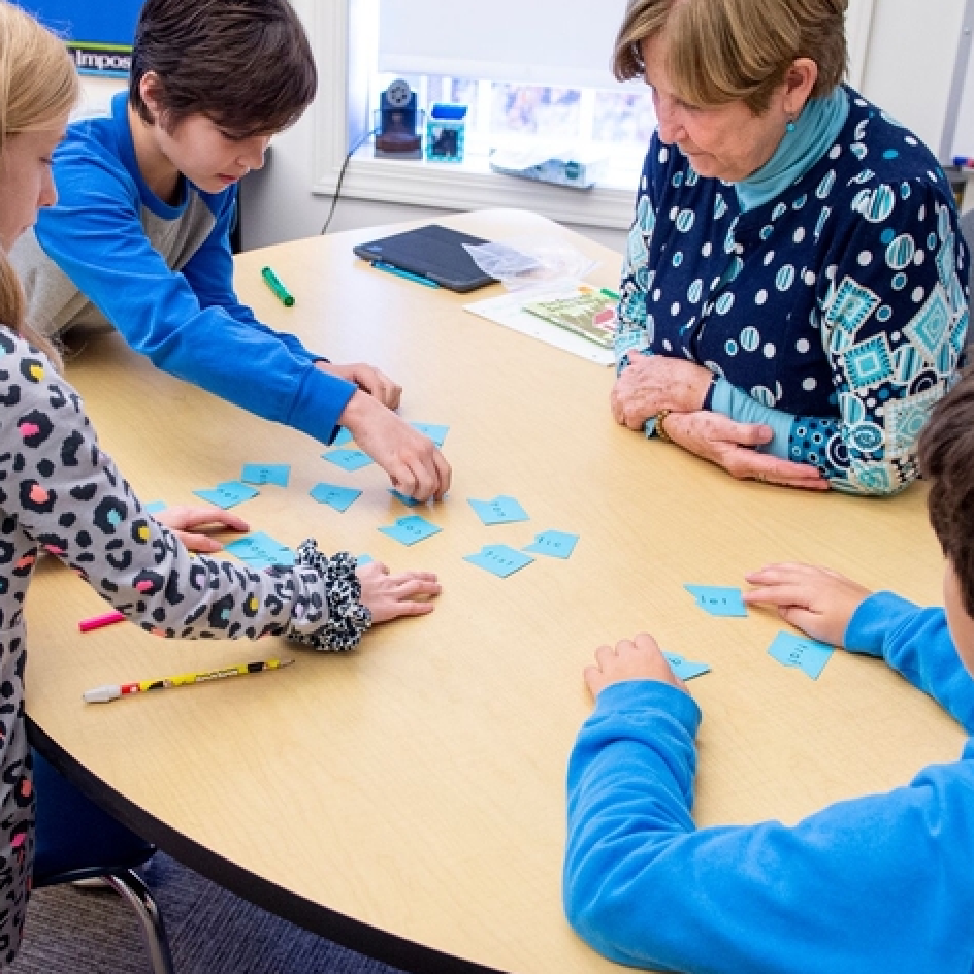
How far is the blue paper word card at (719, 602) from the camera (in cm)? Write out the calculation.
Edge pixels: (685, 588), (741, 593)
True size ≈ 5.7 cm
Apparent size = √((741 − 685)² + (593 − 588)²) = 56 px
Focal length ≈ 1280 px
Depth = focal length × true size ÷ apparent size = 1280 × 5.7 ÷ 56 = 130.3 cm
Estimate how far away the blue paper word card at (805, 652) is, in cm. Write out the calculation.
Edge pixels: (773, 639), (826, 665)
True size ≈ 5.5 cm
Apparent size = √((826 − 773)² + (665 − 639)²) = 59 px
Depth = focal length × true size ÷ apparent size = 1280 × 5.5 ÷ 59 = 119.3 cm
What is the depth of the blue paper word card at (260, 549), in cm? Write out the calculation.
Edge pixels: (238, 537), (291, 565)
True size ≈ 6.3 cm
Apparent size = √((291 − 238)² + (565 − 537)²) = 60 px
Depth = focal length × true size ÷ apparent size = 1280 × 6.3 ÷ 60 = 134.4 cm
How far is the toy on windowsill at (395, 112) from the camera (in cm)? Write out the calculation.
Edge pixels: (398, 78), (398, 155)
True size ≈ 21.2 cm
Apparent size = 155 − 78 = 77 px
Depth = focal length × true size ÷ apparent size = 1280 × 21.2 ÷ 77 = 352.4 cm
